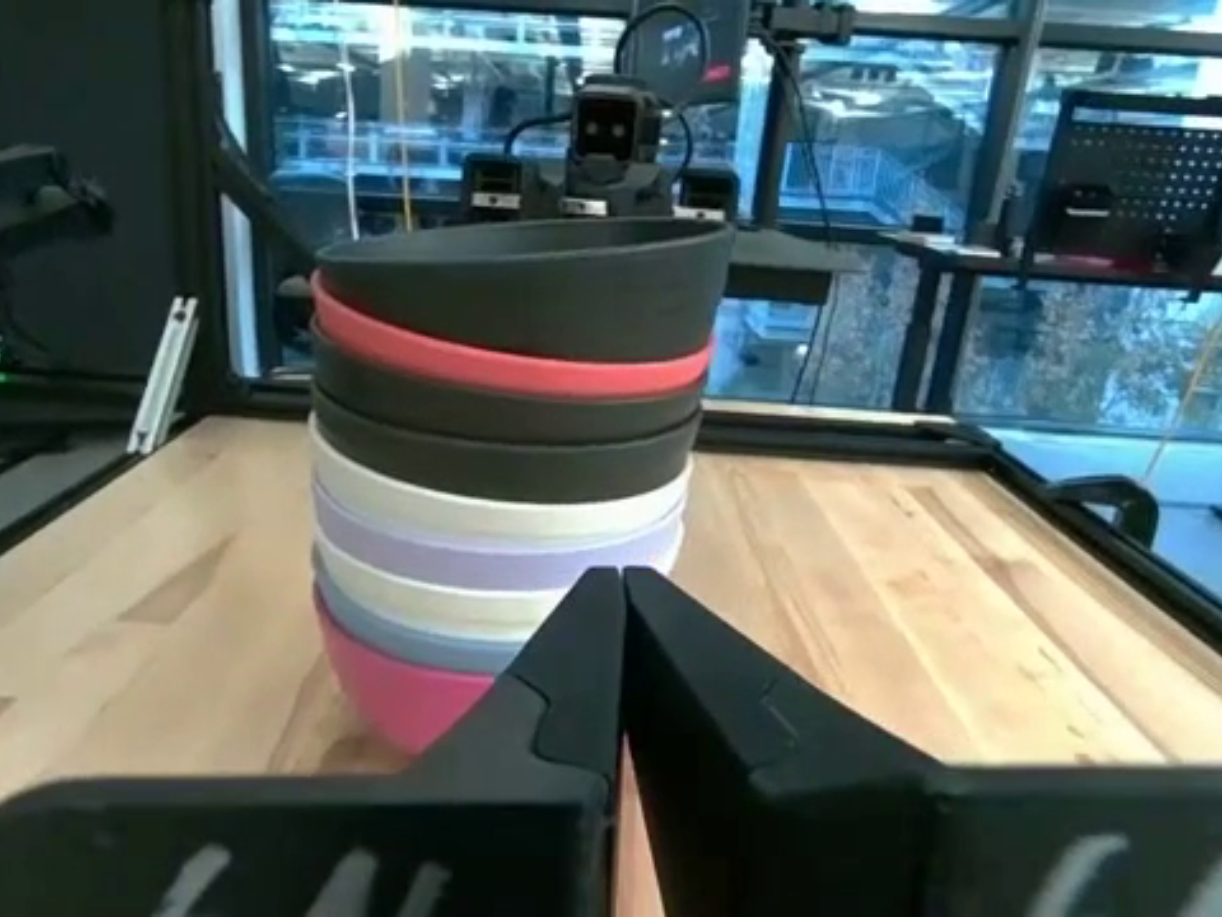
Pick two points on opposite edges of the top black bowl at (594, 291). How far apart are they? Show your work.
Actual size ≈ 12.9 cm
Edges: (327, 290), (721, 290)
Size in the image = 721 - 327 = 394 px
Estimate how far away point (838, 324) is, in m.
3.911
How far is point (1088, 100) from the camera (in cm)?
205.0
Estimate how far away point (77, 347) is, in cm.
85.9
